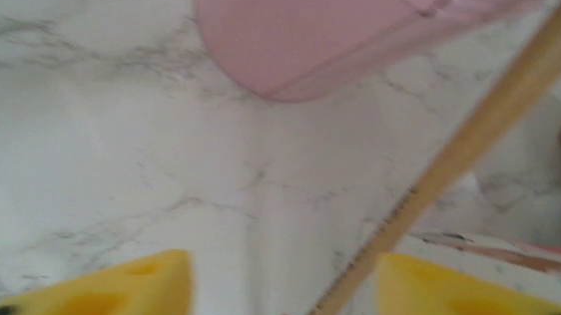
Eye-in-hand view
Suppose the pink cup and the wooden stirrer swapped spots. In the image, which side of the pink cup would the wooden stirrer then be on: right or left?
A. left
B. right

A

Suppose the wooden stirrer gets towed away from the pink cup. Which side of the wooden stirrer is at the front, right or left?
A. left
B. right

B

